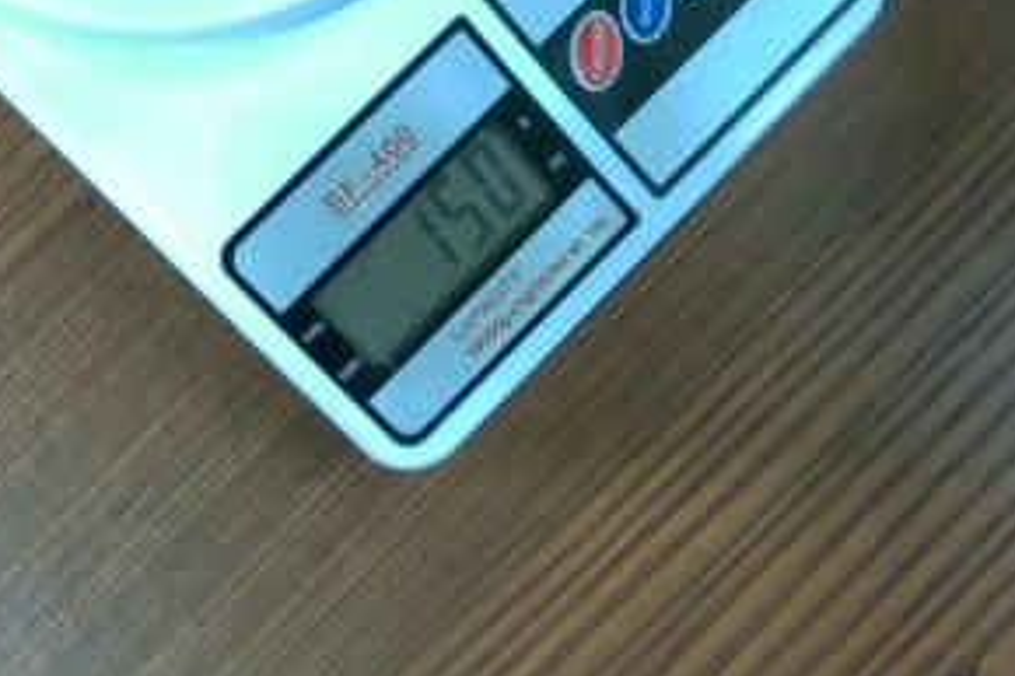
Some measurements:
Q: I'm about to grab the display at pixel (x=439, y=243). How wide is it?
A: ~2.1 cm
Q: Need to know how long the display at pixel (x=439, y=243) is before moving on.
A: ~5.0 cm
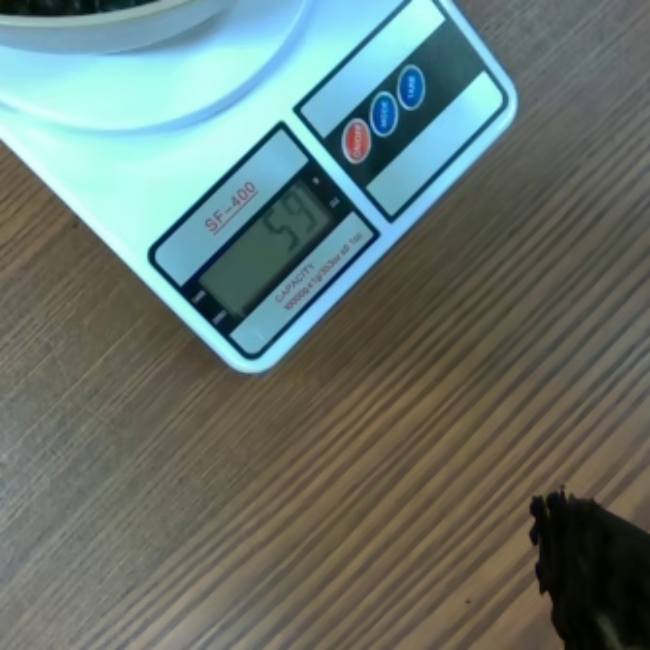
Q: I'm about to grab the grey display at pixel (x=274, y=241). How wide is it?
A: ~2.0 cm
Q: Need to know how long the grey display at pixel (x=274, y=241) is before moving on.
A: ~5.1 cm
